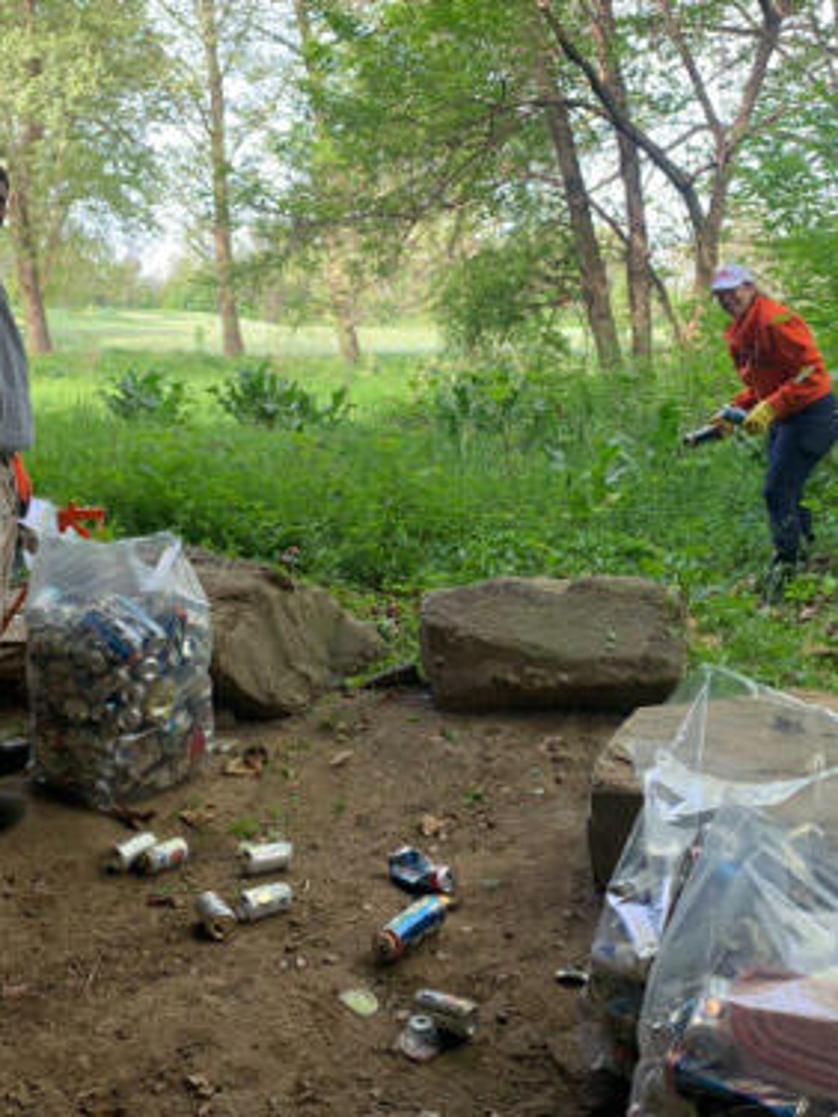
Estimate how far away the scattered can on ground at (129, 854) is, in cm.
352.5
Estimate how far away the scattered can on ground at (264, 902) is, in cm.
330.1
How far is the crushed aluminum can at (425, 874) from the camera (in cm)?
346.9
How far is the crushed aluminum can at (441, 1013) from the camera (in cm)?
274.4
